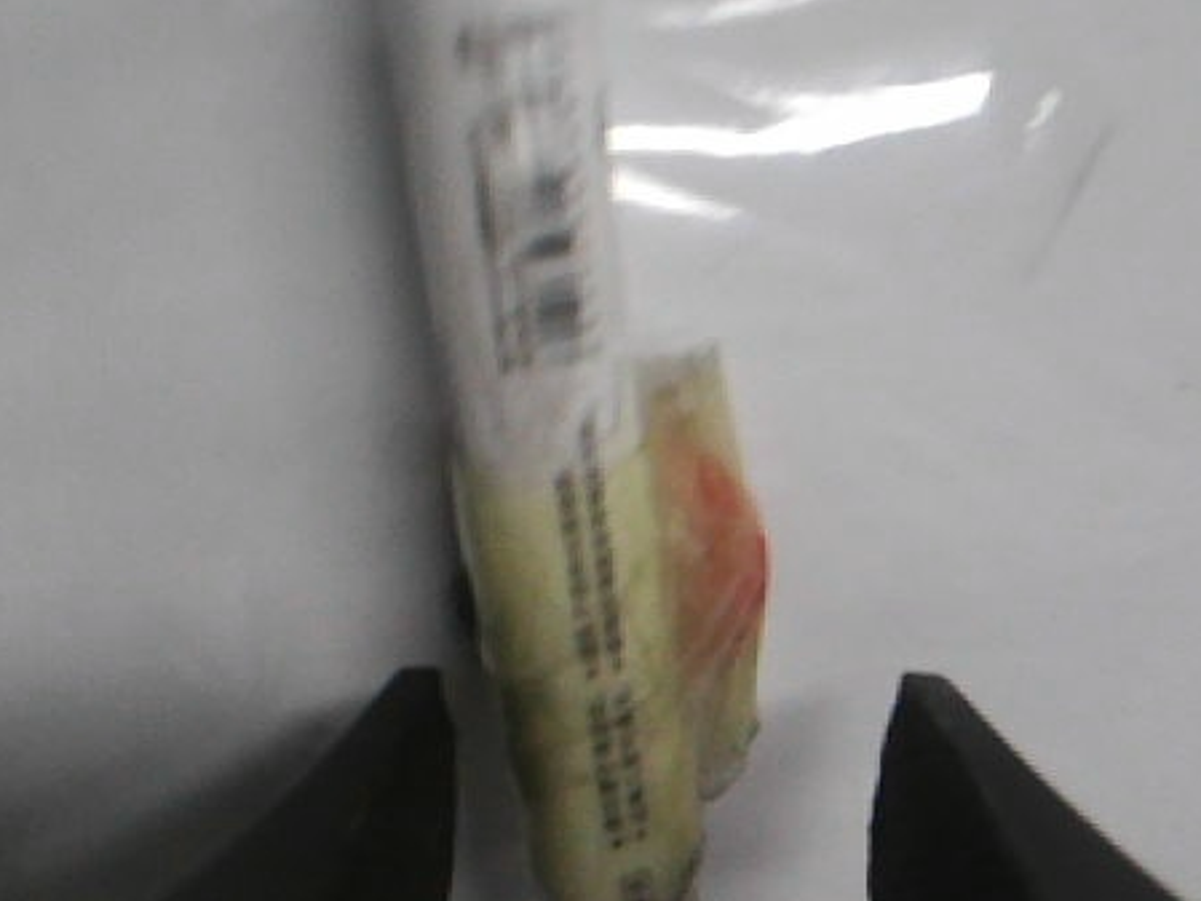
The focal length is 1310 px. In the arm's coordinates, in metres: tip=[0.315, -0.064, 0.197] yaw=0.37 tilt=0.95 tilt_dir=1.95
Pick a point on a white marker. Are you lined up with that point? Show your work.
White marker: pixel (490, 36)
Going straight down, the gripper lands at: (668, 765)
Offset right in the picture: about -0.014 m
Offset up in the picture: about 0.032 m
Picture right, in the arm's axes = (cos(yaw), sin(yaw)) = (cos(0.37), sin(0.37)) = (0.932, 0.362)
Picture up, in the arm's axes = (-sin(yaw), cos(yaw)) = (-0.362, 0.932)
Move = offset right * picture right + offset up * picture up = -0.014 * (0.932, 0.362) + 0.032 * (-0.362, 0.932) = (-0.025, 0.025) m
Target = tip + move = (0.315, -0.064) + (-0.025, 0.025) = (0.290, -0.039) m
Distance to move = sqrt((-0.025)^2 + 0.025^2) = 0.035 m
Lined up (within 0.02 m)? 0.035 >= 0.02, so no
